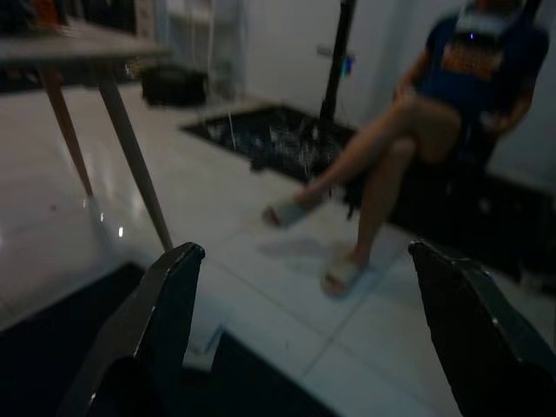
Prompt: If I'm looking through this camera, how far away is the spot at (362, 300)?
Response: Estimated at 111.5cm.

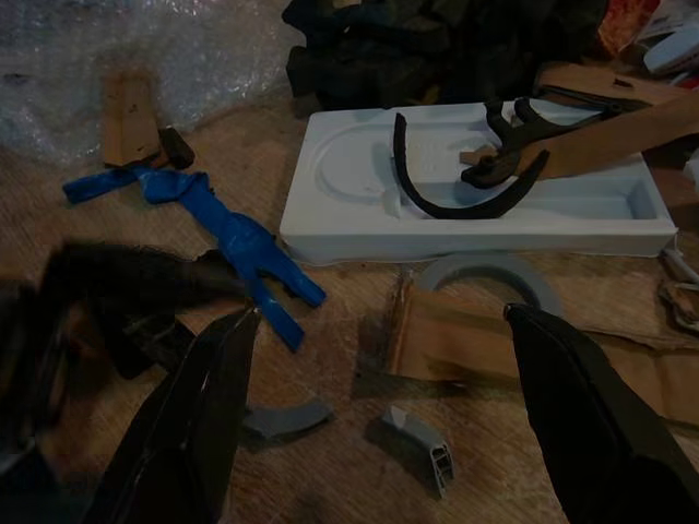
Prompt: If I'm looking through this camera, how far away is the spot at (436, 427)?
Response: Estimated at 17.3cm.

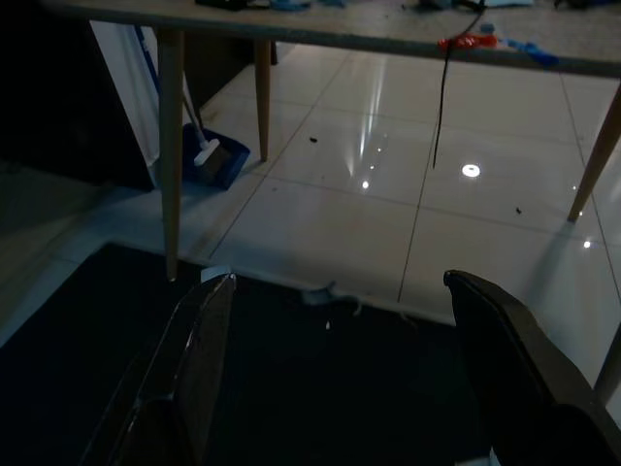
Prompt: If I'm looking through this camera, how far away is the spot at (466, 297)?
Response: Estimated at 9.8cm.

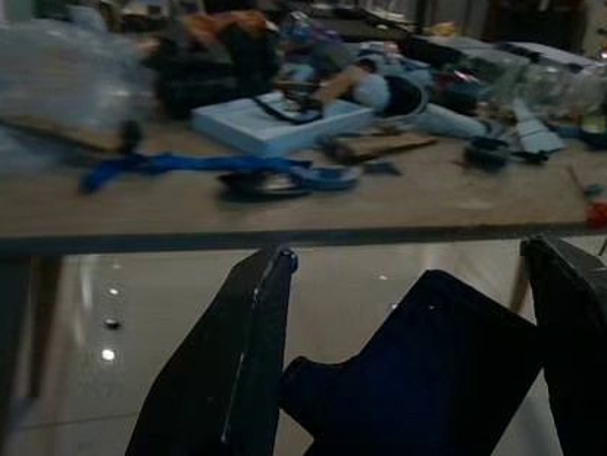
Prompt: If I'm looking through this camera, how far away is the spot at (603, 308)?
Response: Estimated at 7.9cm.

